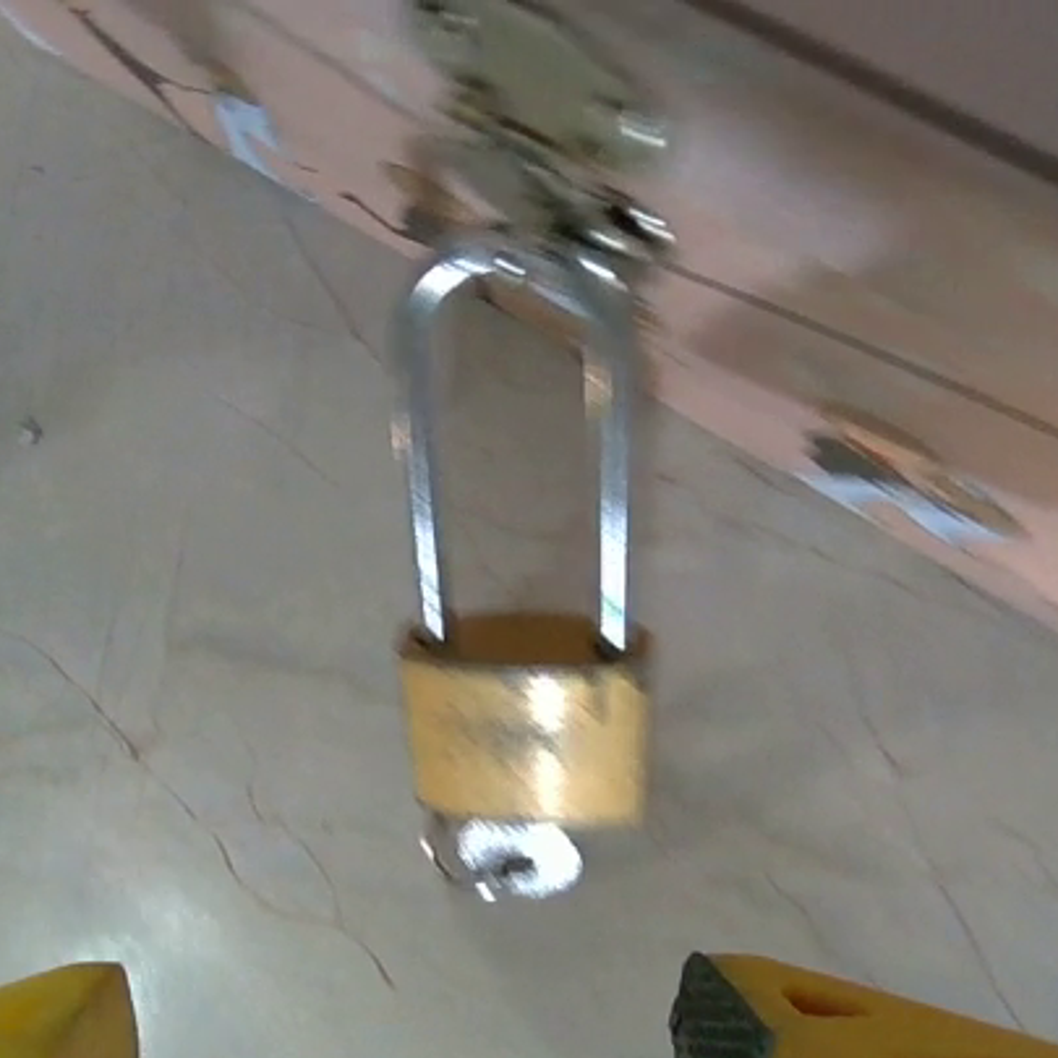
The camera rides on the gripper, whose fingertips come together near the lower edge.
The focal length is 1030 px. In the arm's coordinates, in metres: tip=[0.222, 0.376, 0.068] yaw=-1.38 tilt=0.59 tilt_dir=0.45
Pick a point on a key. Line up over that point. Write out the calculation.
Key: at (510, 858)
Spot straight below the gripper: (470, 916)
Gap right in the picture ≈ 0.006 m
Gap up in the picture ≈ 0.009 m
Picture right, in the arm's axes = (cos(yaw), sin(yaw)) = (cos(-1.38), sin(-1.38)) = (0.190, -0.982)
Picture up, in the arm's axes = (-sin(yaw), cos(yaw)) = (0.982, 0.190)
Move = gap right × picture right + gap up × picture up = 0.006 × (0.190, -0.982) + 0.009 × (0.982, 0.190) = (0.010, -0.004) m
New position = tip + move = (0.222, 0.376) + (0.010, -0.004) = (0.232, 0.372) m
Length of the move = √(0.010² + (-0.004)²) = 0.011 m
Lined up to begin with (within 0.02 m)? 0.011 < 0.02, so yes
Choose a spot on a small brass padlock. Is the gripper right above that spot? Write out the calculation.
Small brass padlock: at (523, 740)
Spot straight below the gripper: (470, 916)
Gap right in the picture ≈ 0.010 m
Gap up in the picture ≈ 0.025 m
Picture right, in the arm's axes = (cos(yaw), sin(yaw)) = (cos(-1.38), sin(-1.38)) = (0.190, -0.982)
Picture up, in the arm's axes = (-sin(yaw), cos(yaw)) = (0.982, 0.190)
Move = gap right × picture right + gap up × picture up = 0.010 × (0.190, -0.982) + 0.025 × (0.982, 0.190) = (0.026, -0.005) m
New position = tip + move = (0.222, 0.376) + (0.026, -0.005) = (0.248, 0.371) m
Length of the move = √(0.026² + (-0.005)²) = 0.026 m
Lined up (within 0.02 m)? 0.026 ≥ 0.02, so no
